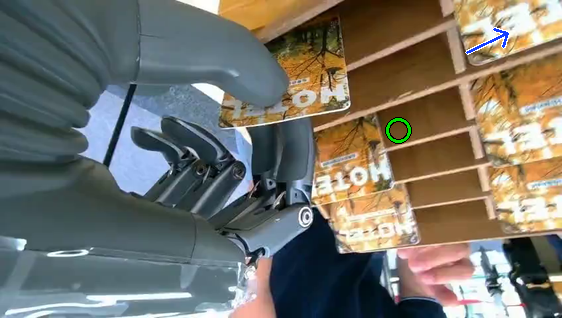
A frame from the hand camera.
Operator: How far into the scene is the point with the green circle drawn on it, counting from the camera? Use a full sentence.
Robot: The point with the green circle drawn on it sits 119 mm from the camera.
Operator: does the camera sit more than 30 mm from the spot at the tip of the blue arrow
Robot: Yes.
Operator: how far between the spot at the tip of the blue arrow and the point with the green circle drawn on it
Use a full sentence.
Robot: The actual distance between the spot at the tip of the blue arrow and the point with the green circle drawn on it is close to 49 mm.
